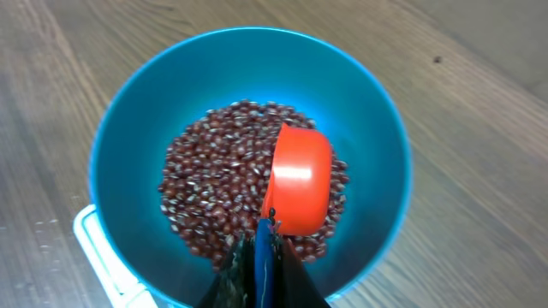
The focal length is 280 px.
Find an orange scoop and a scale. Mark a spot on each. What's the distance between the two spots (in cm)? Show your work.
Orange scoop: at (297, 192), depth: about 13.8 cm
Scale: at (128, 294), depth: about 19.2 cm
Offset across the image: about 13.8 cm
Depth offset = 19.2 - 13.8 = 5.4 cm
Distance = sqrt(offset across the image^2 + depth offset^2) = sqrt(13.8^2 + 5.4^2) = 14.8 cm
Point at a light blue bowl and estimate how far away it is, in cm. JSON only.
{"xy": [259, 63], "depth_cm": 20.3}
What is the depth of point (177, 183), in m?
0.192
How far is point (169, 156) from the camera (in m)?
0.201
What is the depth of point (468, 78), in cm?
30.7
